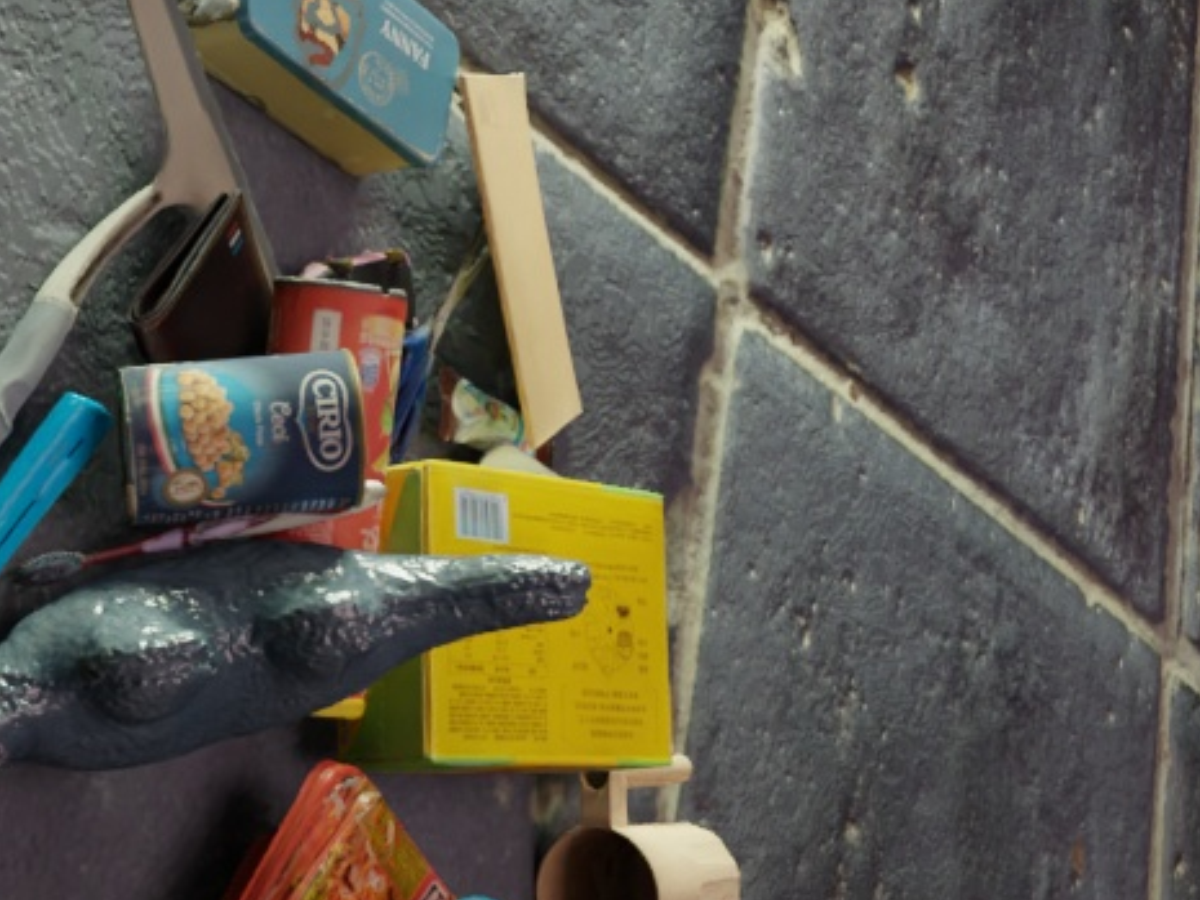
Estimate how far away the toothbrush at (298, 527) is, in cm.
112.1
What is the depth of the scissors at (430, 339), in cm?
130.3
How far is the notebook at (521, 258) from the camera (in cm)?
137.4
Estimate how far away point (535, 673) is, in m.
1.241
